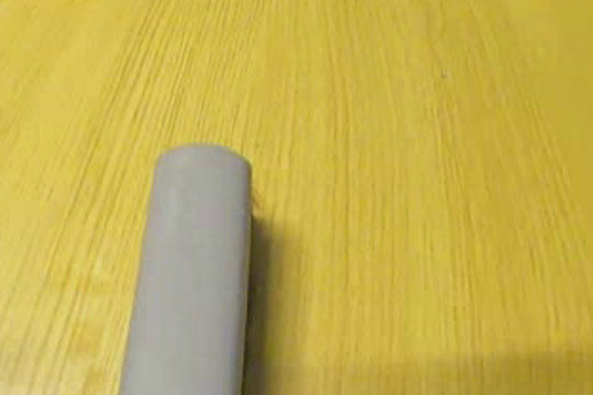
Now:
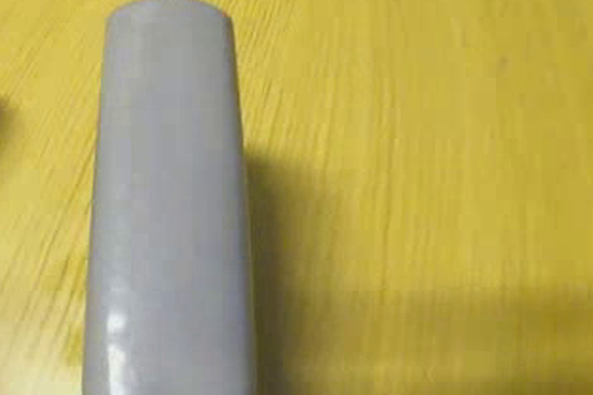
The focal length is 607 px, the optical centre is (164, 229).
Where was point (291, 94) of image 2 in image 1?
[255, 120]
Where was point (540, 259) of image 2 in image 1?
[486, 248]
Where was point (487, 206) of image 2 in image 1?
[434, 205]
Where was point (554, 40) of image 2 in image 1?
[492, 59]
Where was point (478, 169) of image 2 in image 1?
[424, 175]
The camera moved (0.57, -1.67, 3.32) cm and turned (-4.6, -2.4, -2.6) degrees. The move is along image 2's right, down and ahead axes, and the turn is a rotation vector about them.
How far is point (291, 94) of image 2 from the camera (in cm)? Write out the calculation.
Match in image 1: (255, 120)
Lens distortion: too large to triangulate
Estimated depth ≈ 26.4 cm
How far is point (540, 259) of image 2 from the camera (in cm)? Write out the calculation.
Match in image 1: (486, 248)
Lens distortion: too large to triangulate
Estimated depth ≈ 21.0 cm
